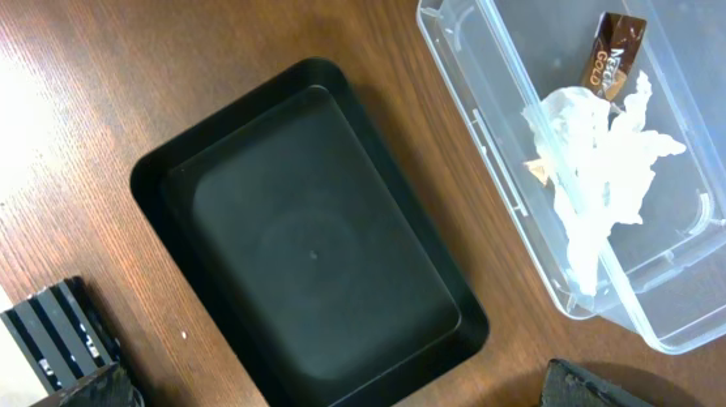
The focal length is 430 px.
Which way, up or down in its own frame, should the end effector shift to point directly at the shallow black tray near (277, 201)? down
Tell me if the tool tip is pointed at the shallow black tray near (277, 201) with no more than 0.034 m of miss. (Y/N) N
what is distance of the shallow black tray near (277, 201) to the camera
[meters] 0.364 m
